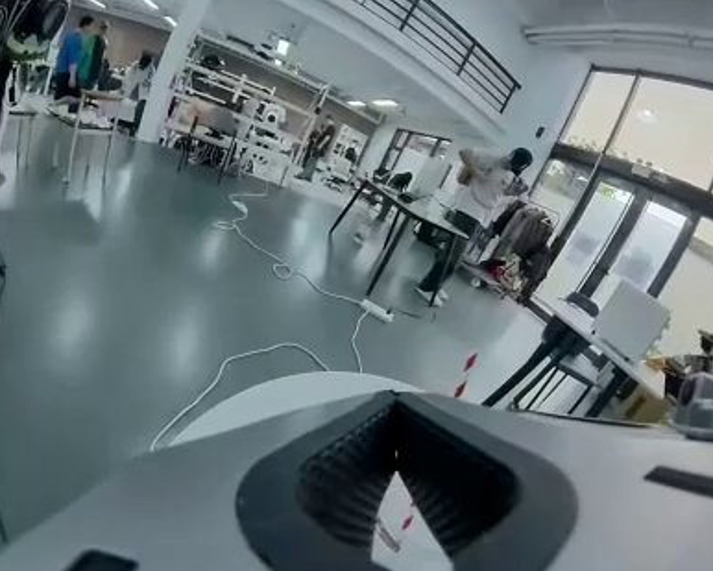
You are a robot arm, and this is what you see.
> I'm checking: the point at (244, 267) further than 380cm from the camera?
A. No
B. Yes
A.
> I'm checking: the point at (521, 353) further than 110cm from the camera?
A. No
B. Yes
B.
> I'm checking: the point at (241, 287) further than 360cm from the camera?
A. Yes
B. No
B.
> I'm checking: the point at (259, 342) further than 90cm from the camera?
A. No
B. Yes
B.
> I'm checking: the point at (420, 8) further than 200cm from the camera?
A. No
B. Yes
B.
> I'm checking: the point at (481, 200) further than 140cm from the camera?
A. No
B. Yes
B.
